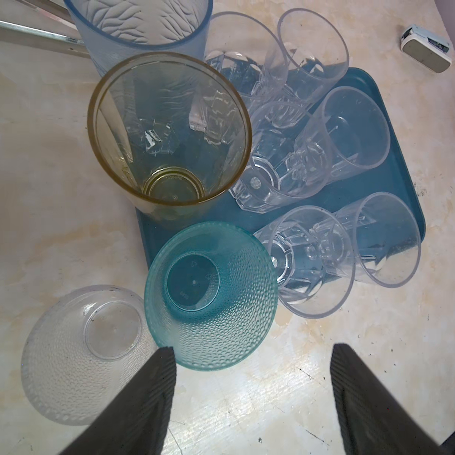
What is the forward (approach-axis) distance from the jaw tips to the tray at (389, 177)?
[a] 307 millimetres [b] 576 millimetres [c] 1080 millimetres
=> a
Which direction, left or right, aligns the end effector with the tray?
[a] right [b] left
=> a
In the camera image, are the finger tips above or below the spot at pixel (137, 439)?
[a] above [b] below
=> a
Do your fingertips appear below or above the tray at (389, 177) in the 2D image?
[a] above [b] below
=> b
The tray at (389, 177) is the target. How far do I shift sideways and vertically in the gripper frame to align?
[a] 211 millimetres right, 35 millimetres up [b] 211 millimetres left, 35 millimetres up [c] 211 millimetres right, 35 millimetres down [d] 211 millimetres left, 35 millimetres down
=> c
